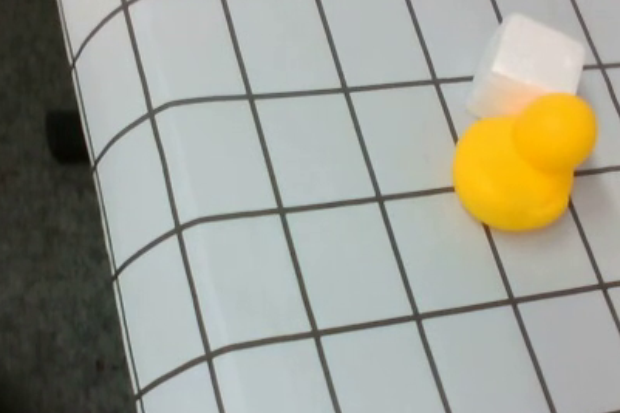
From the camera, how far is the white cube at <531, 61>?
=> 37cm
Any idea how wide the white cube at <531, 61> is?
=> 4cm
